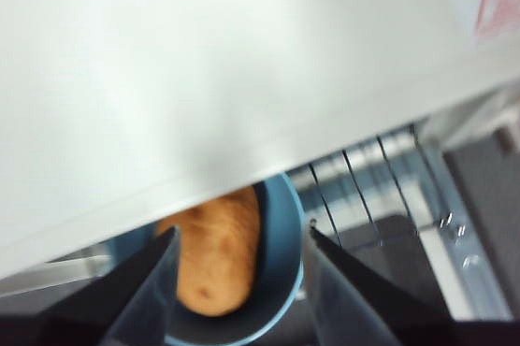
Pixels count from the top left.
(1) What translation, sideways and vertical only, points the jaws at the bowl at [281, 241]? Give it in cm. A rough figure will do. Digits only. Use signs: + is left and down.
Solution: -2, +7
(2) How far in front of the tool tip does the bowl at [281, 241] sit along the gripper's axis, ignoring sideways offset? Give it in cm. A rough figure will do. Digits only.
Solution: 11
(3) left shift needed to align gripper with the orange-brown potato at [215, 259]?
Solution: Yes
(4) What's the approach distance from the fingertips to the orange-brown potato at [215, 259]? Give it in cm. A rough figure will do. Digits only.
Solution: 9
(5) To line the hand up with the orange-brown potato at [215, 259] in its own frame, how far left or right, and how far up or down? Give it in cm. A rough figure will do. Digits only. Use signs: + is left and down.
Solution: +2, +7
